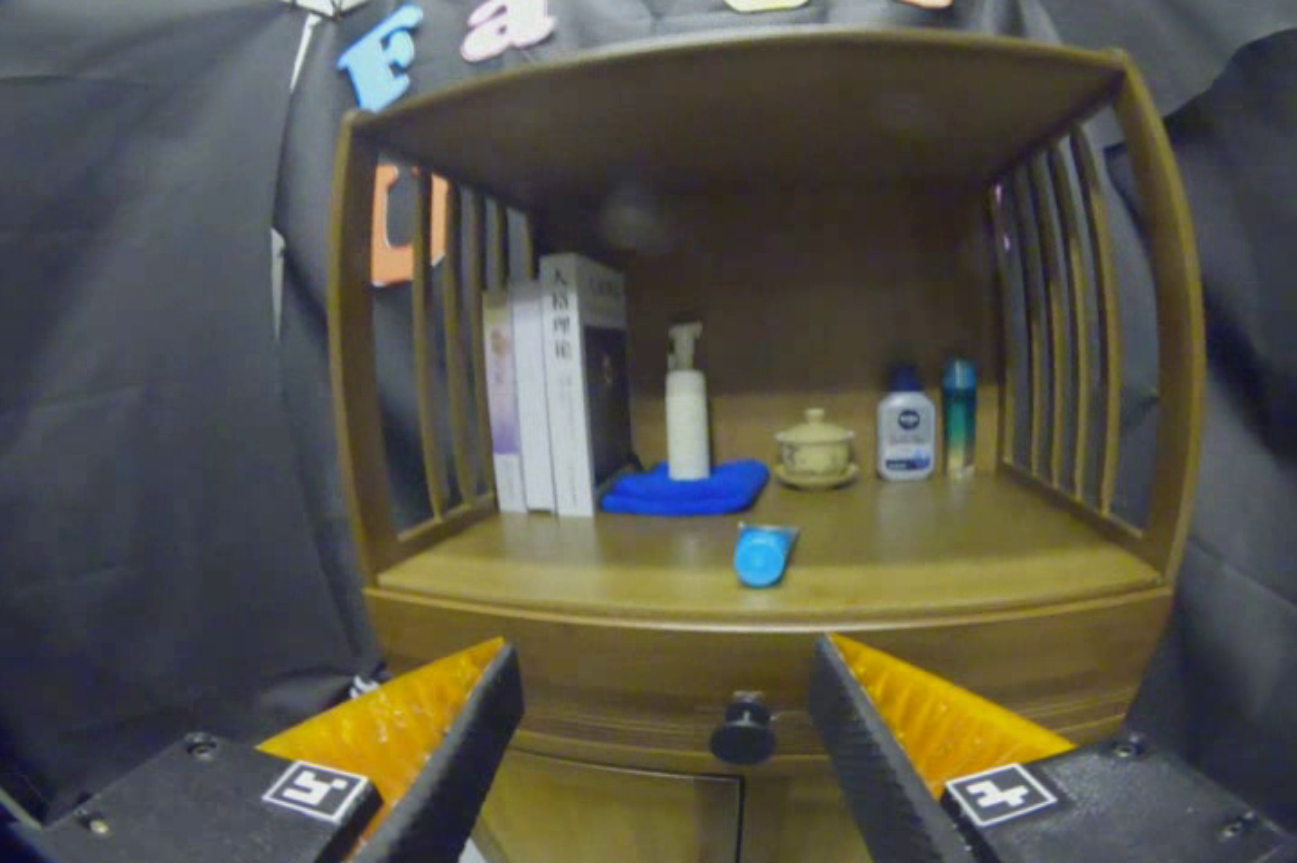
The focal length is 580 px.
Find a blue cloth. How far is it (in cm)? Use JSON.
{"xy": [643, 495], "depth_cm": 52.5}
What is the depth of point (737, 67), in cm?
29.8
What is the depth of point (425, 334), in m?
0.445
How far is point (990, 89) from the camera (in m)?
0.291
